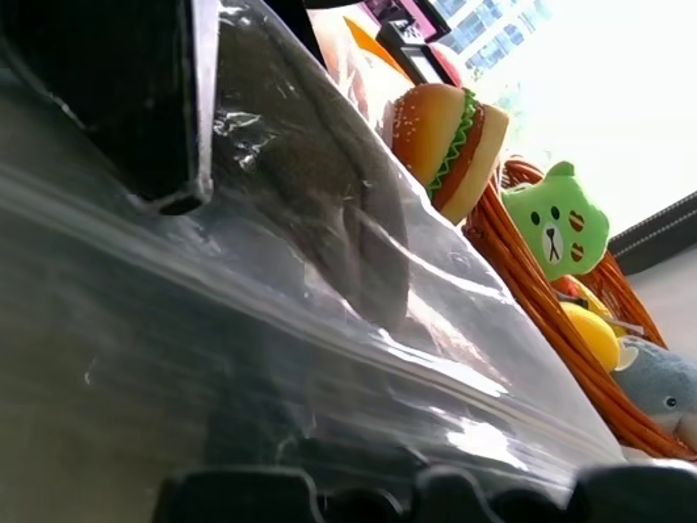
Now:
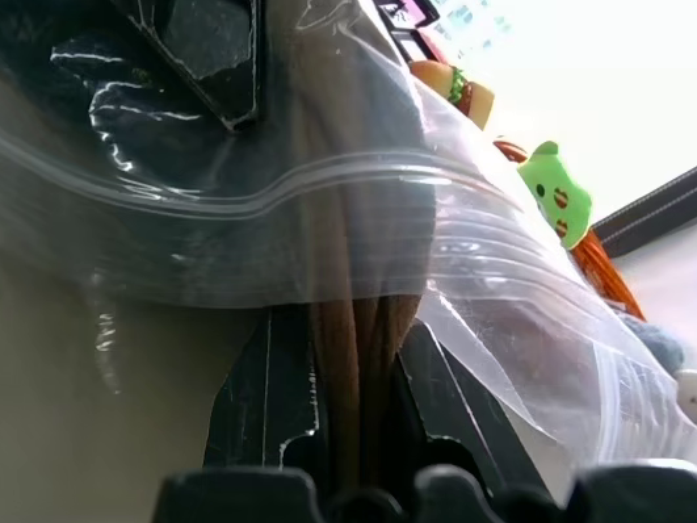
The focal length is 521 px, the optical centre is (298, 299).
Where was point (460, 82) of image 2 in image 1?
[472, 107]
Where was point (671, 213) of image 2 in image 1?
[690, 228]
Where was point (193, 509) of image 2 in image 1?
on the gripper
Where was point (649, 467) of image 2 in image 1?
on the gripper
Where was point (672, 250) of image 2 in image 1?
[692, 267]
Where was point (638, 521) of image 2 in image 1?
on the gripper
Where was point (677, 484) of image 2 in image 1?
on the gripper
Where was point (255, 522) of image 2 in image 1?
on the gripper
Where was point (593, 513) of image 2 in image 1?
on the gripper
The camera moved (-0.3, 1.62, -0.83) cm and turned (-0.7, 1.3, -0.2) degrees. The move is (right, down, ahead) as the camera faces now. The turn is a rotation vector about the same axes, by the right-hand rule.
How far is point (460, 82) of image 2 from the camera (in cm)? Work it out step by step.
In image 1: (472, 107)
Lens distortion: small
With the camera's turn undone = (472, 107) rotated by (0.7, -1.3, 0.2) degrees = (460, 102)
Parallax in y = 102 − 82 = 20 px
Pixels from centre = 102 − 299 = -197 px
Depth = (focal length × move down − pixels from centre × move ahead) ÷ parallax = (521 × 1.62 − (-197) × (-0.83)) ÷ 20 = (844.02 − 163.51) ÷ 20 = 680.51 ÷ 20 = 34.0 cm
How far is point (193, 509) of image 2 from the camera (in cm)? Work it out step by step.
In image 1: it moves with the camera, so can't triangulate
Depth by eye ≈ 5.6 cm
